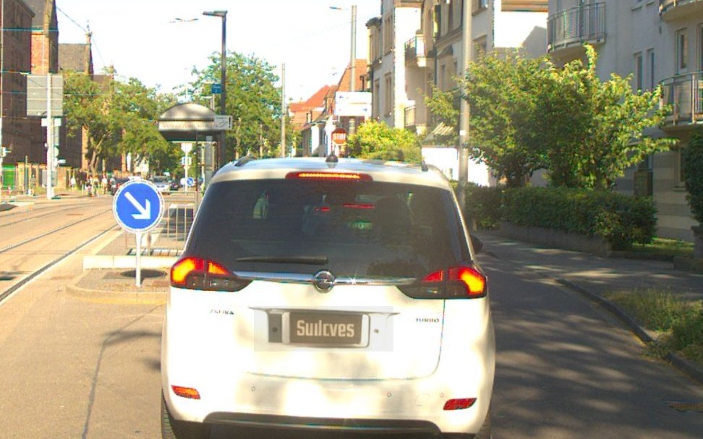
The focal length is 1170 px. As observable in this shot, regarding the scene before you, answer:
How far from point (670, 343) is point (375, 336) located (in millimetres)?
6127

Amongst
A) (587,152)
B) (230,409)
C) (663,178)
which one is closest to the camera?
(230,409)

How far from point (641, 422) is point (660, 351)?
343cm

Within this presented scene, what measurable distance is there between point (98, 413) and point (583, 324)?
7390mm

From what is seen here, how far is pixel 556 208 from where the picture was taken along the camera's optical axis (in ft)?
87.6

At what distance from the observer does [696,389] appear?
9.48 meters

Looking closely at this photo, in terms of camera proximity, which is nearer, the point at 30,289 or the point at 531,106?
the point at 30,289

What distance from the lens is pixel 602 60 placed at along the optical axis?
119 feet

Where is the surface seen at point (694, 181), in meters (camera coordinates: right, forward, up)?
(5.61, 19.52, 0.60)

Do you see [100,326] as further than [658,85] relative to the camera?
No

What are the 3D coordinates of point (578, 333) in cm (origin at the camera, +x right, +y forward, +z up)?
(238, 1252, -114)

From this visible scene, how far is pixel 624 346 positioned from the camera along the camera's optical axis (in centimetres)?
1171

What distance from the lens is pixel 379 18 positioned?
74.9 meters

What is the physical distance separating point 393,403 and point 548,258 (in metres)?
18.3

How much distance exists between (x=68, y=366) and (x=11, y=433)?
2.51 meters

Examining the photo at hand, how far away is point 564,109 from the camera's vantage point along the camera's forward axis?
1175 inches

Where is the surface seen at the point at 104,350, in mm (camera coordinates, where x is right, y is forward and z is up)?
(-2214, 10382, -1116)

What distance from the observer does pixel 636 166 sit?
35.1 meters

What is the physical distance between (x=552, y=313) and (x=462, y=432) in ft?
27.8

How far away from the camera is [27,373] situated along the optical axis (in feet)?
29.8

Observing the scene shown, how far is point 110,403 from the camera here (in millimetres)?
7940

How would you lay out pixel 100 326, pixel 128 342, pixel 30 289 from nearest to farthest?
1. pixel 128 342
2. pixel 100 326
3. pixel 30 289

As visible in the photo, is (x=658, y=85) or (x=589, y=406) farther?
(x=658, y=85)
